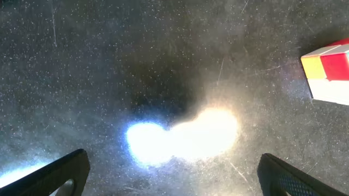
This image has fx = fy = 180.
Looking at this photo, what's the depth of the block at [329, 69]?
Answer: 162 millimetres
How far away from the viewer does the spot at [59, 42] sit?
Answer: 179 millimetres
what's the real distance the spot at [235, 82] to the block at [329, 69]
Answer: 82 millimetres
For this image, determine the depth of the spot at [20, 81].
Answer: 182 millimetres
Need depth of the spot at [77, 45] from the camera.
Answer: 180 millimetres
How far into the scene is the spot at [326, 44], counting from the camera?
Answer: 188 millimetres
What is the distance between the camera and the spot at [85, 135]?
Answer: 193 millimetres
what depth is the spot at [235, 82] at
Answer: 190 millimetres
